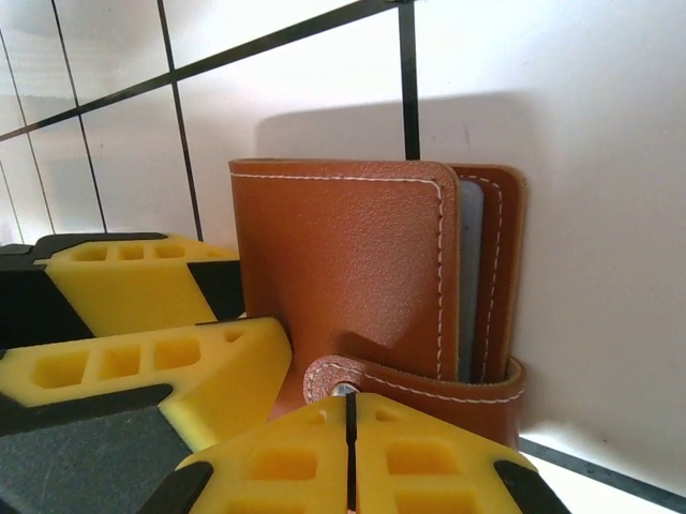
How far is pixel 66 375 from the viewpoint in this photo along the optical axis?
94mm

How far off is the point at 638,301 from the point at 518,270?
0.069 feet

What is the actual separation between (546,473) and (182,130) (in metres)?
0.16

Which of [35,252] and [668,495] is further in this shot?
[35,252]

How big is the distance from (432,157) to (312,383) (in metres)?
0.06

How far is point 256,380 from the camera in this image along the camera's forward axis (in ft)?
0.35

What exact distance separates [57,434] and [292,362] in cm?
5.6

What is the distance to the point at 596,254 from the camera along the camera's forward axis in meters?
0.08

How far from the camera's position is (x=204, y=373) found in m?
0.09

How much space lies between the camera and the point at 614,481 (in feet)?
0.28

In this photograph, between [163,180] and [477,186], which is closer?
[477,186]

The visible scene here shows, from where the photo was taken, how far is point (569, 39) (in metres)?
0.07

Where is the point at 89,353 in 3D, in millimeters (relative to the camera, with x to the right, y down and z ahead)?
(-57, 21, 95)

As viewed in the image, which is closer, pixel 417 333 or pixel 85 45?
pixel 417 333

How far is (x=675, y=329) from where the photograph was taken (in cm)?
7.2

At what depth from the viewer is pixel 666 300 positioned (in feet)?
0.24

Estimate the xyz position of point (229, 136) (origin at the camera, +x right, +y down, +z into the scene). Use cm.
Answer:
(-3.7, -4.2, 14.0)
